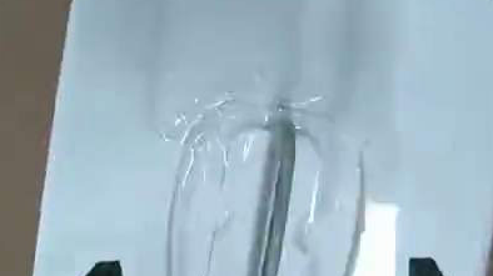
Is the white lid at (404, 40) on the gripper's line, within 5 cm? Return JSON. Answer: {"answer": false}
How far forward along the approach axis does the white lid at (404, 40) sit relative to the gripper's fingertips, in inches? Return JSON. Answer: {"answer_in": 4.0}
